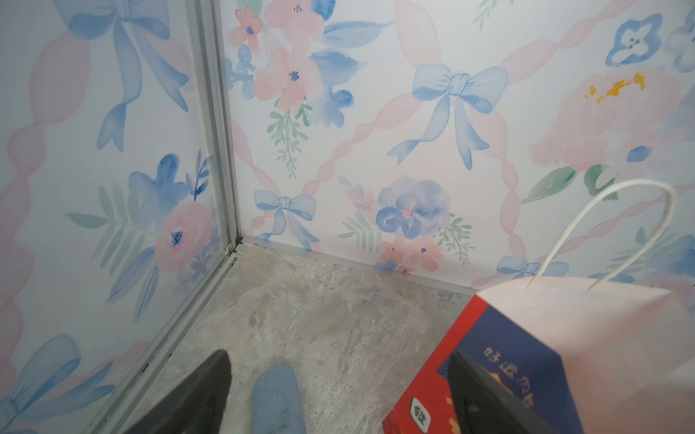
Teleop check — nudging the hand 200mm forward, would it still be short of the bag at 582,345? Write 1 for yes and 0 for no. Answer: 0
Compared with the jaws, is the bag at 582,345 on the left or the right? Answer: right
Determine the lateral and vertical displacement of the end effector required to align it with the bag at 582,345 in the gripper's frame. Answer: 268mm to the right; 145mm down
